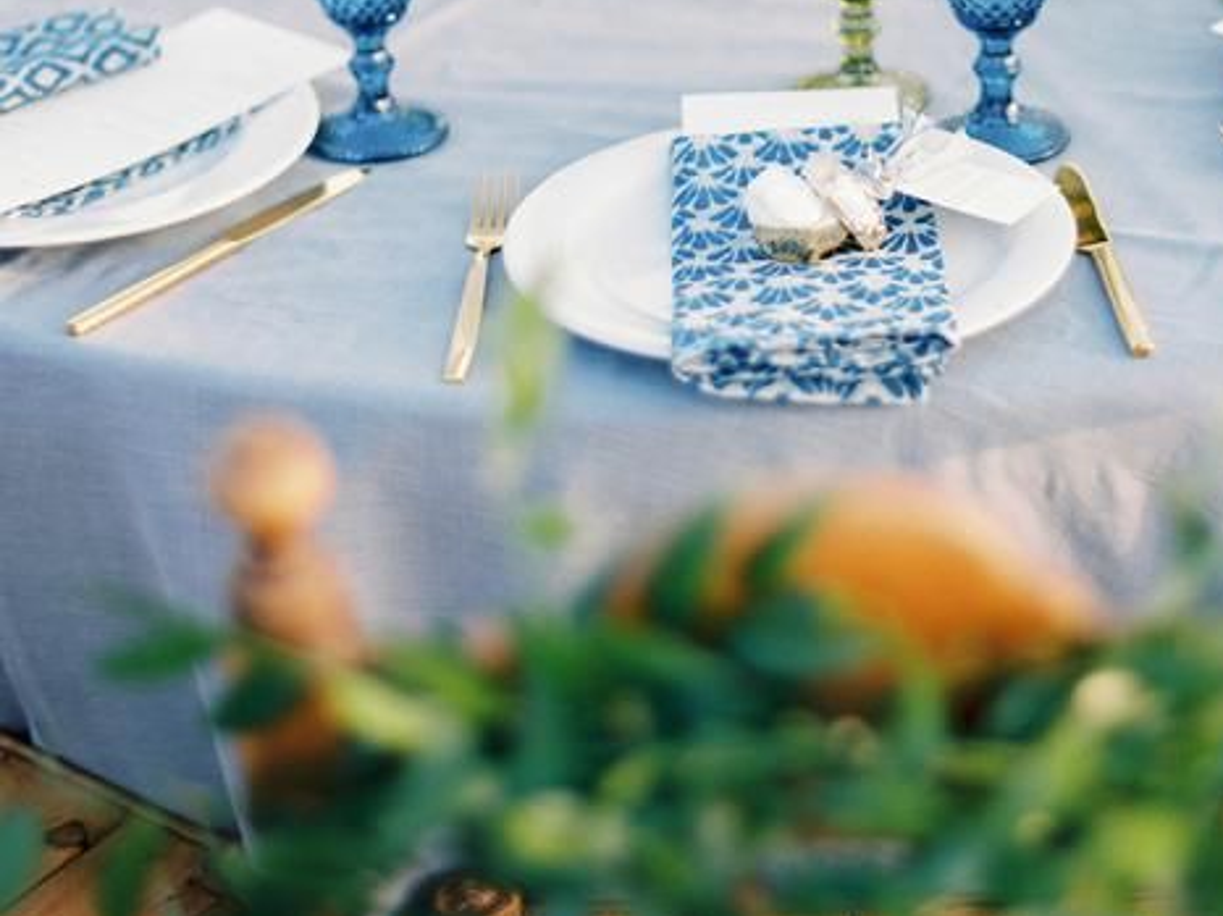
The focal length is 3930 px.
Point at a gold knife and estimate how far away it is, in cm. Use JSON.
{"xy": [213, 250], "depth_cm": 188.6}
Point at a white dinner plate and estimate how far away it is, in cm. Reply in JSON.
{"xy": [631, 253], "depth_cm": 185.6}
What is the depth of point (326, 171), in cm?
197.7
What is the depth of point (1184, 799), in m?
1.320
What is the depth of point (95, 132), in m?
1.966
